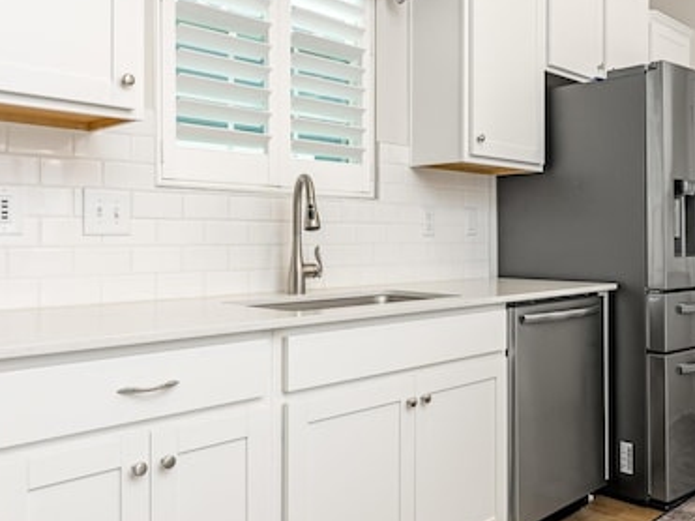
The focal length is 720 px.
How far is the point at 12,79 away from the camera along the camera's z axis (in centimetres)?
169

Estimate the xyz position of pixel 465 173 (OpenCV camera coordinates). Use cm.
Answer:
(54, -40, 325)

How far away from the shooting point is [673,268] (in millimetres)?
2818

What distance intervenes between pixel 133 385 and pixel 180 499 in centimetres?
28

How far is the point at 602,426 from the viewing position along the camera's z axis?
2.88 m

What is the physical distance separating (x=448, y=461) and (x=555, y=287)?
883 millimetres

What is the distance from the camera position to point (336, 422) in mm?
1927

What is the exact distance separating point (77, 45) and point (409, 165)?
152 cm

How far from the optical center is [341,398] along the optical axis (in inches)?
76.2

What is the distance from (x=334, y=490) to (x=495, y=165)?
1.57 m

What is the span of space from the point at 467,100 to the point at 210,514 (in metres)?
1.81

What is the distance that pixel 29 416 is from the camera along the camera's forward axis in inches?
55.5

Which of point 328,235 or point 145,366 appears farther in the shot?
point 328,235

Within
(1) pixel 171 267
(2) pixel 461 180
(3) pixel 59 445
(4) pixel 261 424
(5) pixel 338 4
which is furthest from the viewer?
(2) pixel 461 180

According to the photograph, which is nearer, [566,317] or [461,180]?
[566,317]

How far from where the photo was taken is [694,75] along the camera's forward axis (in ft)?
9.47

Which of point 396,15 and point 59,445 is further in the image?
point 396,15

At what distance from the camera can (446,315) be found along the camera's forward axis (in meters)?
2.23

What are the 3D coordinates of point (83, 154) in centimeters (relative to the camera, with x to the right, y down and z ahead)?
(-73, -30, 210)

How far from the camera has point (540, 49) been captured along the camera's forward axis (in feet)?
10.1

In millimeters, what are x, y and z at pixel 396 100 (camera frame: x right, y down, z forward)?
(205, -661, 2946)

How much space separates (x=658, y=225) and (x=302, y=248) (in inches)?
56.3

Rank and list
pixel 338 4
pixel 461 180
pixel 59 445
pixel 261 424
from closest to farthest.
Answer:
1. pixel 59 445
2. pixel 261 424
3. pixel 338 4
4. pixel 461 180
